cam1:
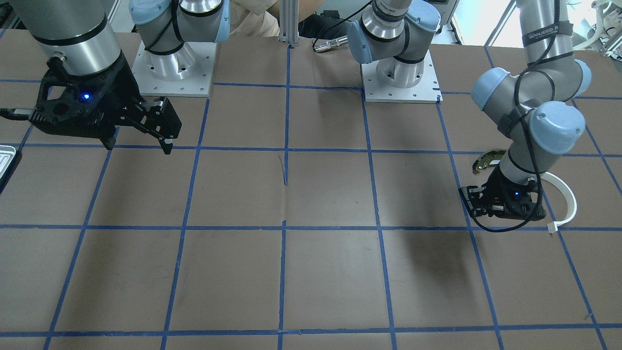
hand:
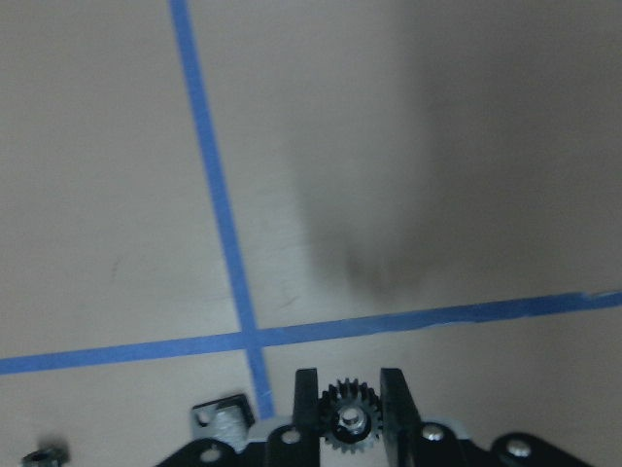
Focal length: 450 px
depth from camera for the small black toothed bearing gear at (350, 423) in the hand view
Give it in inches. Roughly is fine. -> 6 in
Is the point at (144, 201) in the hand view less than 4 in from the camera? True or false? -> false
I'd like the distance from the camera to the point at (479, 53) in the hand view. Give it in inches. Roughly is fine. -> 9 in
